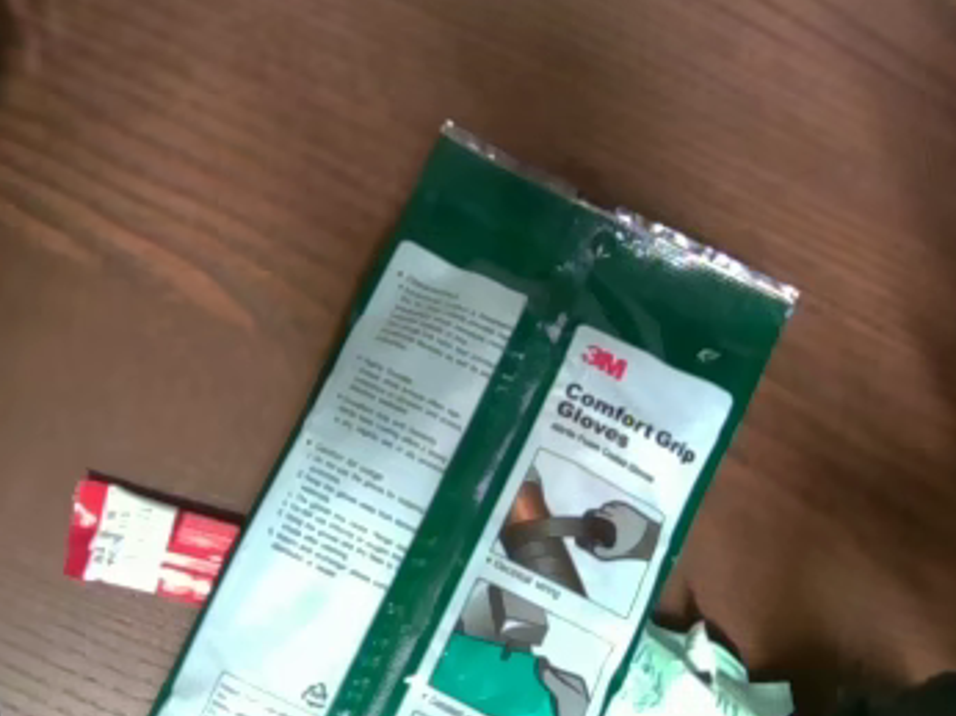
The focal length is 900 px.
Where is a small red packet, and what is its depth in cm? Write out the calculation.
Location: (153, 540)
Opposite edges: (72, 522), (221, 565)
Apparent size = sqrt((221 - 72)^2 + (565 - 522)^2) = 155 px
Actual size: about 5.2 cm
Distance from the camera = focal length * actual size / apparent size = 900 * 5.2 / 155 = 30.2 cm
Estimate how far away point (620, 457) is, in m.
0.302
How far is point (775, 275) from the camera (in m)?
0.349
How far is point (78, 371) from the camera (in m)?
0.312
